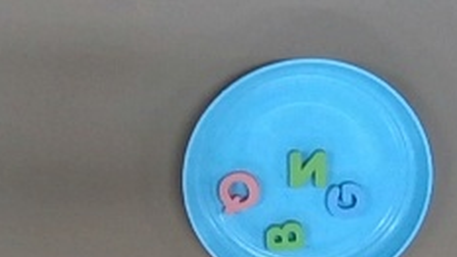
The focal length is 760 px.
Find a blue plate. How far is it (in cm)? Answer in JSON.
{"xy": [306, 165], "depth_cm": 61.9}
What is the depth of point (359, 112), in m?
0.609
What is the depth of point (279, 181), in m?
0.625
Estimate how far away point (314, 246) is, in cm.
63.6
